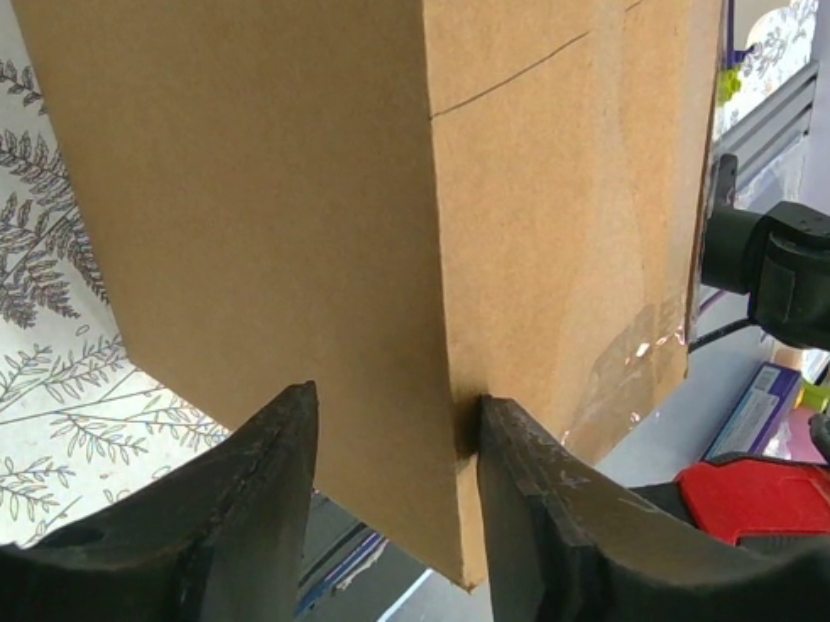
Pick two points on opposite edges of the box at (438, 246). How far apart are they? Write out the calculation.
Real size ≈ 18.1 cm
Edge pixels: (95, 246), (693, 246)
Size in the image = 693 - 95 = 598 px
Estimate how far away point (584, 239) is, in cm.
15.7
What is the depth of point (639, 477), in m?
0.679
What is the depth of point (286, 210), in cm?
14.7
